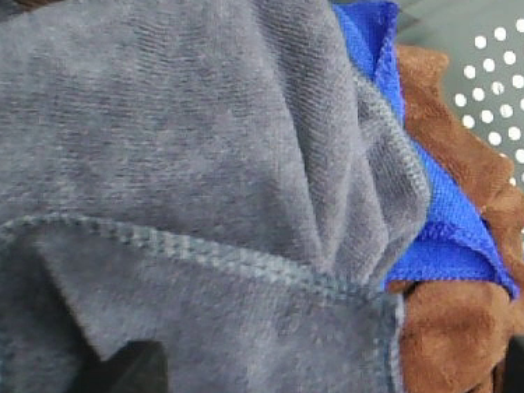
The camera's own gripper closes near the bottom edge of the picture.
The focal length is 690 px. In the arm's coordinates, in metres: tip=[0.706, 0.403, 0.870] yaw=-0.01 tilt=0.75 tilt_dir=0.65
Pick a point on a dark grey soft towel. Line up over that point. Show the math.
Dark grey soft towel: pixel (193, 108)
Going straight down, the gripper lands at: (229, 360)
Error right in the image ≈ 0.002 m
Error up in the image ≈ 0.059 m
Image right, in the arm's axes = (cos(yaw), sin(yaw)) = (cos(-0.01), sin(-0.01)) = (1.000, -0.010)
Image up, in the arm's axes = (-sin(yaw), cos(yaw)) = (0.010, 1.000)
Move = error right · image right + error up · image up = 0.002 · (1.000, -0.010) + 0.059 · (0.010, 1.000) = (0.003, 0.059) m
Target = tip + move = (0.706, 0.403) + (0.003, 0.059) = (0.709, 0.462) m
Length of the move = √(0.003² + 0.059²) = 0.059 m
Lined up before moving (within 0.02 m)? 0.059 ≥ 0.02, so no
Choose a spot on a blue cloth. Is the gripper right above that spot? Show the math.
Blue cloth: pixel (454, 248)
Going straight down, the gripper lands at: (229, 360)
Error right in the image ≈ 0.098 m
Error up in the image ≈ 0.026 m
Image right, in the arm's axes = (cos(yaw), sin(yaw)) = (cos(-0.01), sin(-0.01)) = (1.000, -0.010)
Image up, in the arm's axes = (-sin(yaw), cos(yaw)) = (0.010, 1.000)
Move = error right · image right + error up · image up = 0.098 · (1.000, -0.010) + 0.026 · (0.010, 1.000) = (0.098, 0.025) m
Target = tip + move = (0.706, 0.403) + (0.098, 0.025) = (0.804, 0.428) m
Length of the move = √(0.098² + 0.025²) = 0.101 m
Lined up (within 0.02 m)? 0.101 ≥ 0.02, so no
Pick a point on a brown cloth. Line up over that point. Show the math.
Brown cloth: pixel (461, 325)
Going straight down, the gripper lands at: (229, 360)
Error right in the image ≈ 0.103 m
Error up in the image ≈ 0.000 m
Image right, in the arm's axes = (cos(yaw), sin(yaw)) = (cos(-0.01), sin(-0.01)) = (1.000, -0.010)
Image up, in the arm's axes = (-sin(yaw), cos(yaw)) = (0.010, 1.000)
Move = error right · image right + error up · image up = 0.103 · (1.000, -0.010) + 0.000 · (0.010, 1.000) = (0.103, -0.001) m
Target = tip + move = (0.706, 0.403) + (0.103, -0.001) = (0.809, 0.402) m
Length of the move = √(0.103² + (-0.001)²) = 0.103 m
Lined up before moving (within 0.02 m)? 0.103 ≥ 0.02, so no
